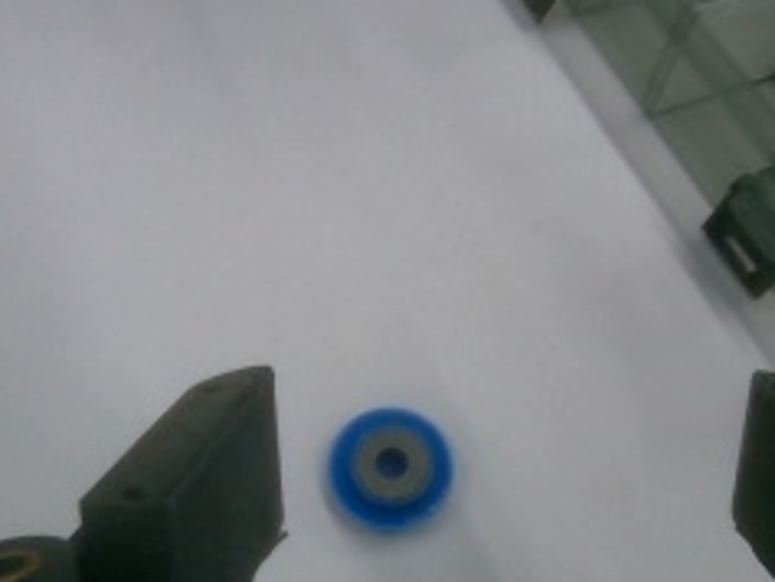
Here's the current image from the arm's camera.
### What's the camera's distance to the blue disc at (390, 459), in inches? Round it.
7 inches

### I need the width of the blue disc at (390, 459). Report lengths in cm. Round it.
3 centimeters

